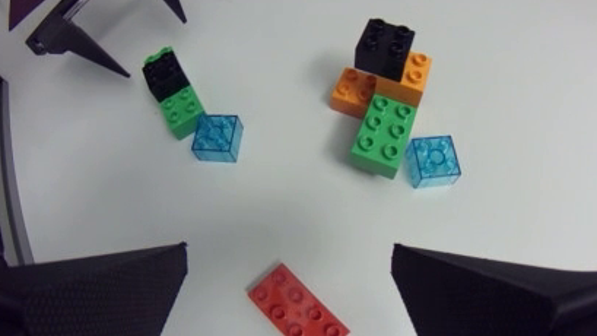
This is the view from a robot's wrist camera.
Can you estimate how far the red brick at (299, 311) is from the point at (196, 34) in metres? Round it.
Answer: 0.28
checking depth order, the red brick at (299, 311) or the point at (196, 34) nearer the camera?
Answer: red brick at (299, 311)
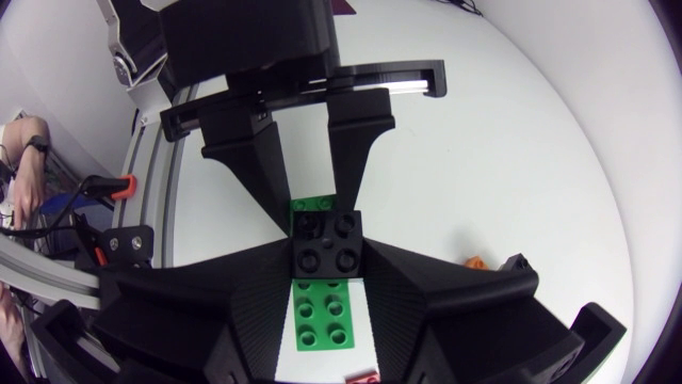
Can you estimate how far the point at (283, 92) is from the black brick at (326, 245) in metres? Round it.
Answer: 0.07
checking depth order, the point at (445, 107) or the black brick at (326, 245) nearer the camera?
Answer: black brick at (326, 245)
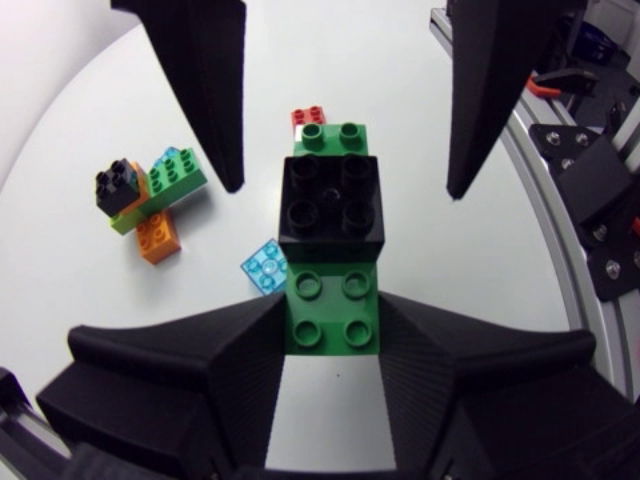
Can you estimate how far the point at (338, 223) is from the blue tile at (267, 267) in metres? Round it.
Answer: 0.11
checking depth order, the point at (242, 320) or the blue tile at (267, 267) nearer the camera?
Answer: point at (242, 320)
